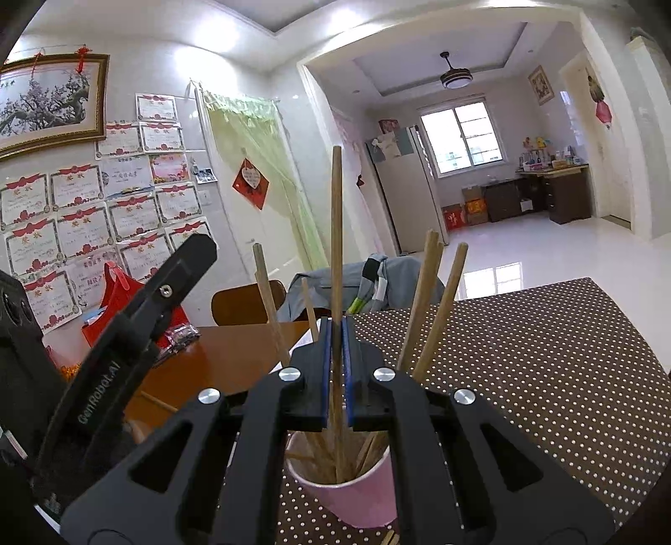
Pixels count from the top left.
1. I'm wondering how far the point at (166, 252) is from the point at (225, 178). [meters]
0.76
2. How far into the scene is the loose chopstick at (158, 403), counting from the camera (meters)?
0.41
3. which is deeper the point at (259, 182) or the point at (503, 90)
point at (503, 90)
4. Which object, the brown dotted mat at (545, 356) or the point at (289, 108), has more distance to the camera?
point at (289, 108)
